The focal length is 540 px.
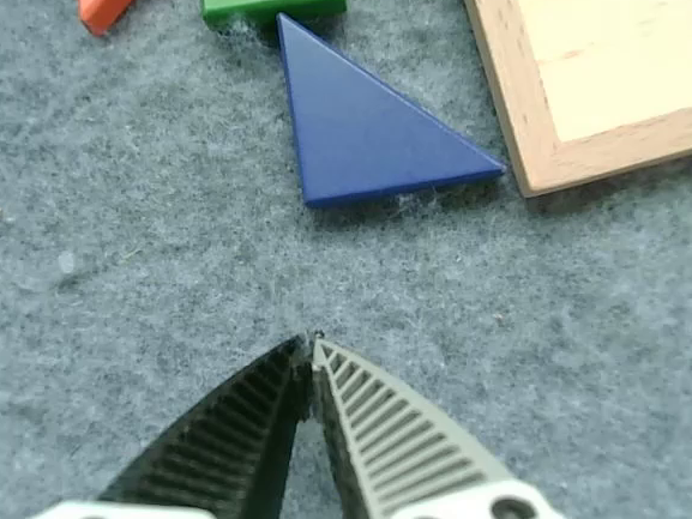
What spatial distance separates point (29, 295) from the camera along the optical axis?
14.1 cm

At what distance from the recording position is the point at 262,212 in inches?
5.42

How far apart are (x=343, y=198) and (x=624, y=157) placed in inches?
2.49

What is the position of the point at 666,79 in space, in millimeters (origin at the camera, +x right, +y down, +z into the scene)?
(75, -42, 129)

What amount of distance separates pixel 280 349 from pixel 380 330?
0.03 metres

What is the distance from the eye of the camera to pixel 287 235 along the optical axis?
0.449 feet

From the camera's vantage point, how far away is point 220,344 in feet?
0.45

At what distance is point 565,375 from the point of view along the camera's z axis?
0.13 metres

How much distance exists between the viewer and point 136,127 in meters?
0.14

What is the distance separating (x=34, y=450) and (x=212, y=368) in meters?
0.05

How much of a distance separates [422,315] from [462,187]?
33 mm

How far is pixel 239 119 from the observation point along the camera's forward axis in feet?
0.46

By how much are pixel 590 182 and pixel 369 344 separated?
66 mm

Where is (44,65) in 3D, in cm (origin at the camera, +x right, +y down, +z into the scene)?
(-8.0, -5.2, 14.5)

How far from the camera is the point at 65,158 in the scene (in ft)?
0.47

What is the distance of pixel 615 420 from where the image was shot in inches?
4.99

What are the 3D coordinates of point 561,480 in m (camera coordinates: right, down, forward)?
(0.050, 0.052, 0.127)

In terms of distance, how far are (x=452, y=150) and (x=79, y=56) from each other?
101 millimetres
